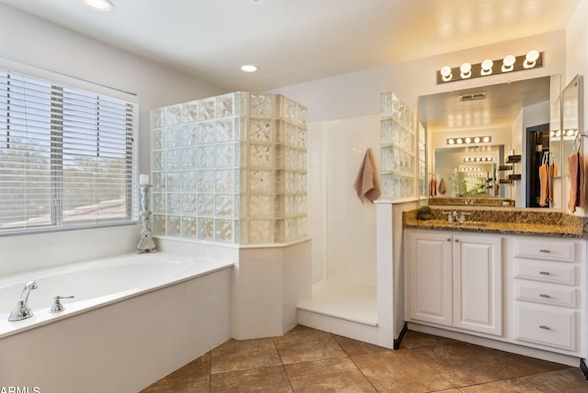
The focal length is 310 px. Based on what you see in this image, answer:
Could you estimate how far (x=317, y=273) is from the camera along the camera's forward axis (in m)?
3.70

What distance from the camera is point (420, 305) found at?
8.25 ft

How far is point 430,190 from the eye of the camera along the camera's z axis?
3.03 meters

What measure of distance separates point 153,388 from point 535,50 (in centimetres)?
374

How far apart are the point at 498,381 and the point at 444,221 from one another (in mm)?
1269

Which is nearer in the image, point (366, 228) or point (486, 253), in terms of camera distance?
point (486, 253)

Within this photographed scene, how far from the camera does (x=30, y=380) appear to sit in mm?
1360

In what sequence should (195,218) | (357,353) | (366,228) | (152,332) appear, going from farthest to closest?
(366,228), (195,218), (357,353), (152,332)

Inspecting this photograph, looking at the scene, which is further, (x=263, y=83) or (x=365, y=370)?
(x=263, y=83)

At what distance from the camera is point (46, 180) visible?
2314mm

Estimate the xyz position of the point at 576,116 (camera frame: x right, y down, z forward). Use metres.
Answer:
(1.98, -0.56, 2.20)

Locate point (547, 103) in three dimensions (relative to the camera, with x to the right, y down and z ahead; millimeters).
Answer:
(2057, -753, 2545)

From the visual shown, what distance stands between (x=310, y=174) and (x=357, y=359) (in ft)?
7.14

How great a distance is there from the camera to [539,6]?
217 centimetres

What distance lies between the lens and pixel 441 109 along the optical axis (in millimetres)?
2929

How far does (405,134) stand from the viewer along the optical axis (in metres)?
2.71

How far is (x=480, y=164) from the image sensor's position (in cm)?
282

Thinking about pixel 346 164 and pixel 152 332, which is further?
pixel 346 164

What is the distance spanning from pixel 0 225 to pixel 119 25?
5.52 feet

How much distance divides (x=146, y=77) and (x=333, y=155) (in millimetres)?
2137

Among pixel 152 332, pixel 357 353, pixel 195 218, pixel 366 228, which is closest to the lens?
pixel 152 332

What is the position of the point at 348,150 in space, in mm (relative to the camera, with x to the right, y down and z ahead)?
(622, -525, 3565)

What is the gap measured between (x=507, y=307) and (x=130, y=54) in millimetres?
3762
